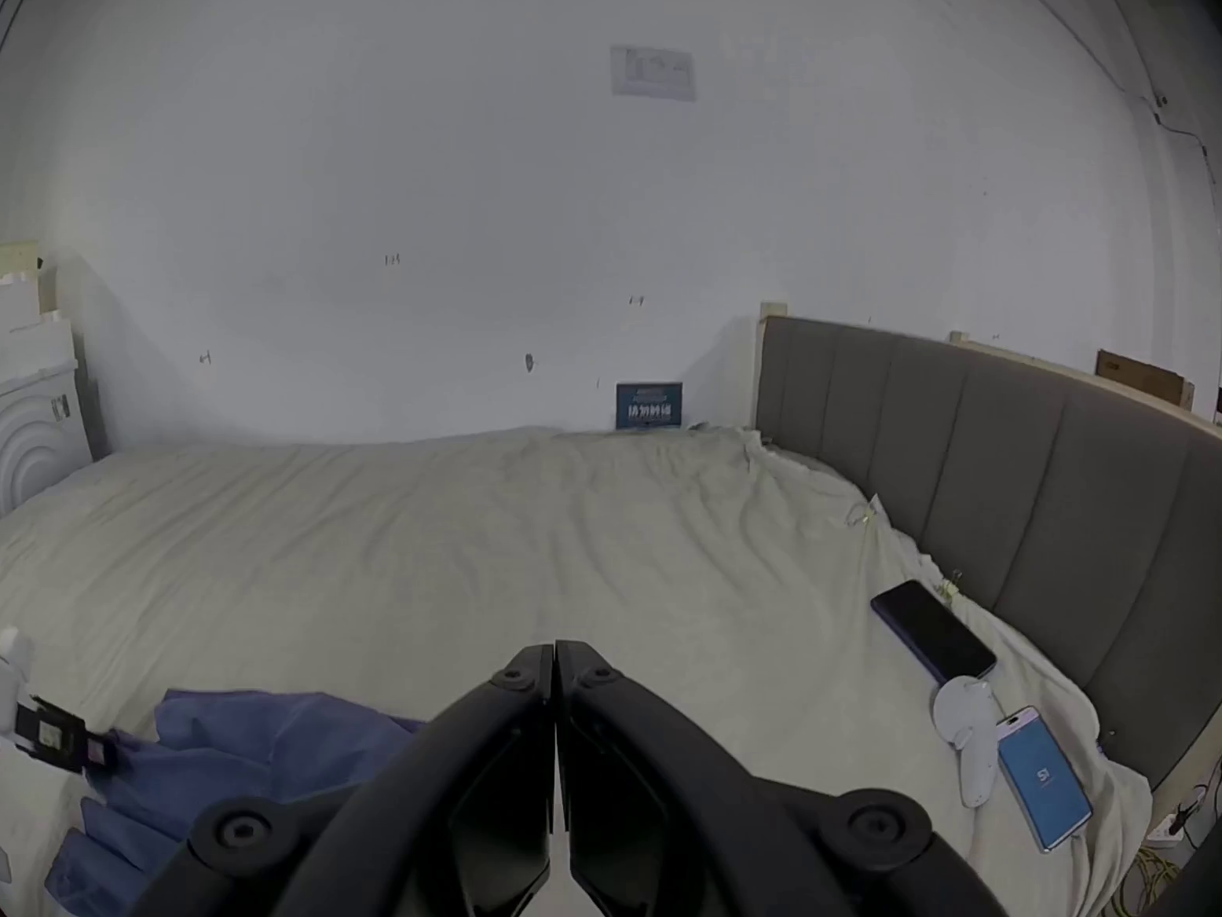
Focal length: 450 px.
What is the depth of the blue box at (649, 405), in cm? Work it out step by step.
Real span ≈ 17.8 cm
Edges: (616, 406), (681, 405)
Apparent span = √((681 - 616)² + (406 - 405)²) = 65 px
Depth = focal length × real span / apparent span = 450 × 17.8 / 65 = 123.2 cm
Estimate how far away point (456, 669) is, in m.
0.389
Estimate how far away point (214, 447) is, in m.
1.036
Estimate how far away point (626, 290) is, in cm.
106.4
